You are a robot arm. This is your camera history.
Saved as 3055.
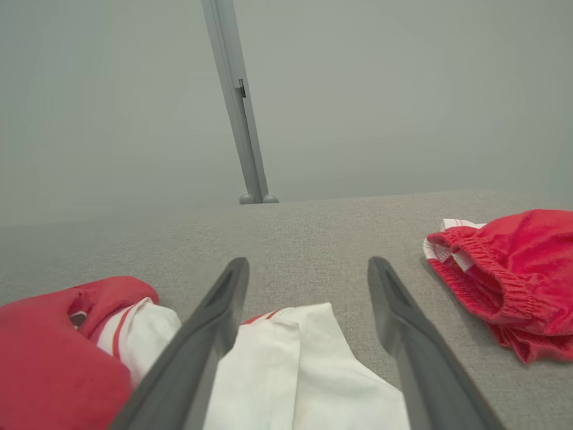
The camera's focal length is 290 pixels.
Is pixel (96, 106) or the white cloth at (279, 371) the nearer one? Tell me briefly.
The white cloth at (279, 371) sits closer.
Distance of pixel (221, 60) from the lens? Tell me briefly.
Around 0.640m.
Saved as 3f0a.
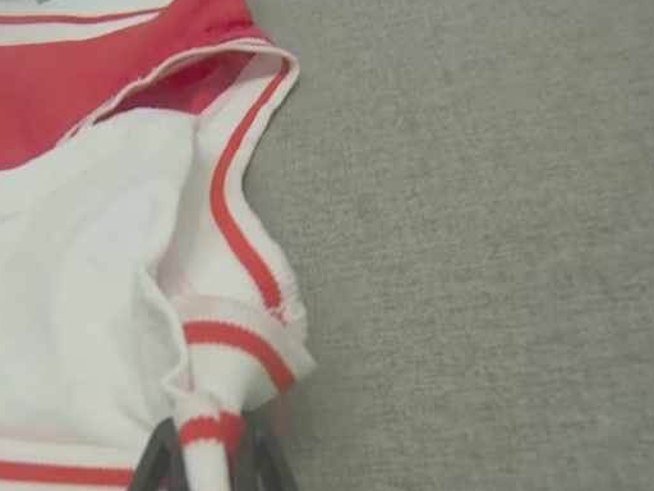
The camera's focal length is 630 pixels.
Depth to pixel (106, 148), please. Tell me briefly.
Looks like 0.173m.
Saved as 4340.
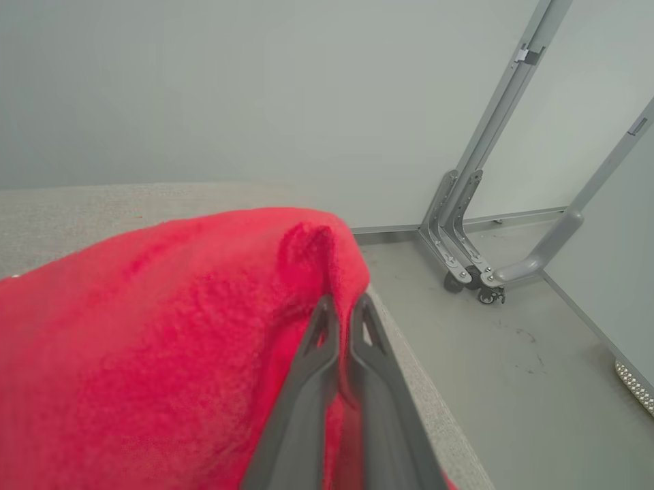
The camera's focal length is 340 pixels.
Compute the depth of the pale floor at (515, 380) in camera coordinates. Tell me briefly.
I'd say 0.664m.
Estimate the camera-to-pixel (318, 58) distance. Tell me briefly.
Looks like 0.547m.
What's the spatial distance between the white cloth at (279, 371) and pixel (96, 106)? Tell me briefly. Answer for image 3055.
About 0.788m.
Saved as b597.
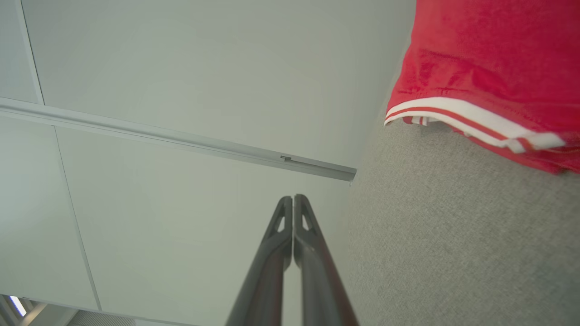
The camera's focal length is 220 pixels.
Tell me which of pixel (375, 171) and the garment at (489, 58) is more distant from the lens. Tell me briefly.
pixel (375, 171)
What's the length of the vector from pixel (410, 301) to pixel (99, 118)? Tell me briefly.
About 0.907m, straight-line.
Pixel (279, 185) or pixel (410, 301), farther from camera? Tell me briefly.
Pixel (279, 185) is further.
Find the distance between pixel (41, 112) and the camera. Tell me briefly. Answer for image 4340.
About 0.469m from the camera.
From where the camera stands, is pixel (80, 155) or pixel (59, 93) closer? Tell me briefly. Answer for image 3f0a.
Pixel (80, 155) is in front.
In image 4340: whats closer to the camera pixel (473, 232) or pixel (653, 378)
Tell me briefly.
Pixel (653, 378) is nearer.
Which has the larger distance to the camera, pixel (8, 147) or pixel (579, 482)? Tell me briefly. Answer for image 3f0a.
I think pixel (8, 147).
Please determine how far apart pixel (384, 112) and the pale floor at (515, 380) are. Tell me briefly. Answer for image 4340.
About 0.603m.
